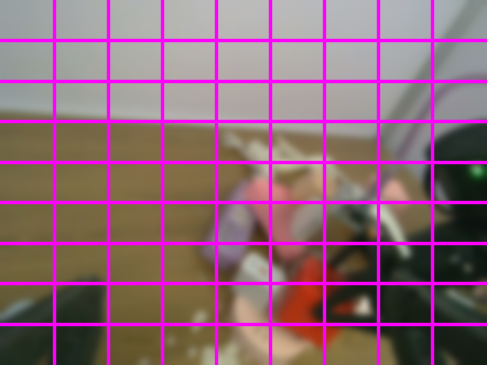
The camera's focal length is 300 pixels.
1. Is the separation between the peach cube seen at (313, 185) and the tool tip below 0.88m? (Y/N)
Y
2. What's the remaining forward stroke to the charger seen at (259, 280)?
0.179m
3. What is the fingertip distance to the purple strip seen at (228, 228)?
0.326m
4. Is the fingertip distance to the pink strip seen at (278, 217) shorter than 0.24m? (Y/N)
N
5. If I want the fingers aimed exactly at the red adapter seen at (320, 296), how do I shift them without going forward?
Right 0.076m and down 0.153m
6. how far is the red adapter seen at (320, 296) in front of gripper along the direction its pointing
0.146m
